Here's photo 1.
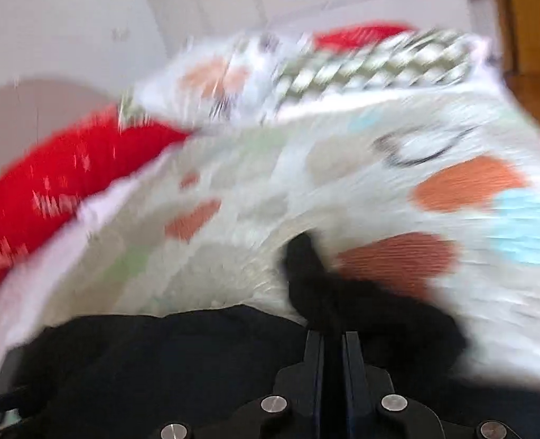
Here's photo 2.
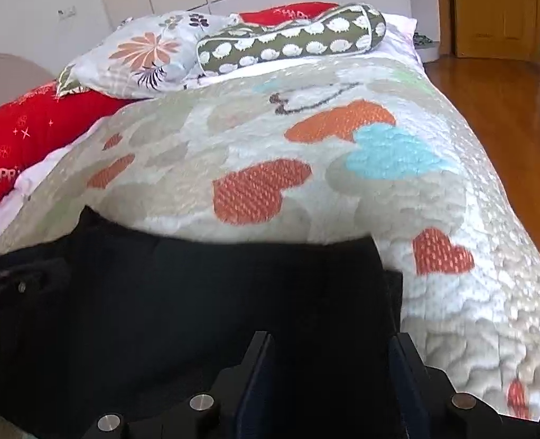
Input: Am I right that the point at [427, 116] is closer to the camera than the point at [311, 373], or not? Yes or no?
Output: no
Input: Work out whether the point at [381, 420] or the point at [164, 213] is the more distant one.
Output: the point at [164, 213]
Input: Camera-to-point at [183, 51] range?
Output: ~77.7 cm
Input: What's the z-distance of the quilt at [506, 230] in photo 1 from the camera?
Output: ~20.1 cm
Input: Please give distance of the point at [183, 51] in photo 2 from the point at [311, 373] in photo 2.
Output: ~86.5 cm
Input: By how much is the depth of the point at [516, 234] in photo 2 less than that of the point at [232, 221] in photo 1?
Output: 17.1 cm
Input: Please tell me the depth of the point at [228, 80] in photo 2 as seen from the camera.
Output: ~65.0 cm
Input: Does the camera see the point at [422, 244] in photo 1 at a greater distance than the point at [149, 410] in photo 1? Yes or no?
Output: yes
